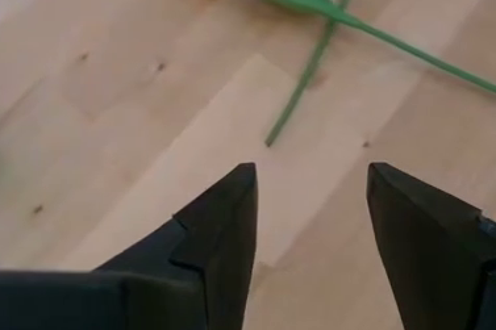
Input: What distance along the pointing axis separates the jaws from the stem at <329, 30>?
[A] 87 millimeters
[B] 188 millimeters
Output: B
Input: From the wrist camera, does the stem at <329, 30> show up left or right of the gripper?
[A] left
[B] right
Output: B
